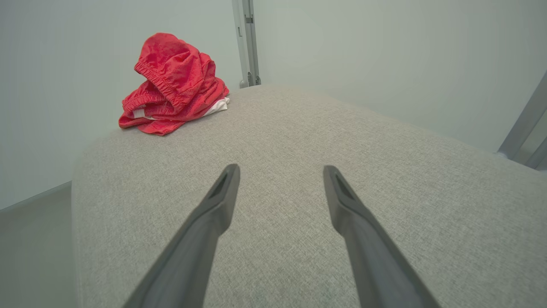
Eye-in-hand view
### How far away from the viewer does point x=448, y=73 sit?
49.7 centimeters.

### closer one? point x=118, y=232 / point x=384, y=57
Looks like point x=118, y=232.

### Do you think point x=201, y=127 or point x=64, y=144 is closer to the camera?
The closer one is point x=201, y=127.

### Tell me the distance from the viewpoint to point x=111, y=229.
Looks like 22.6 centimeters.

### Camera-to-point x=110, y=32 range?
It's 63.4 centimeters away.

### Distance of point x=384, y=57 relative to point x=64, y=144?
My estimate is 104.1 centimeters.

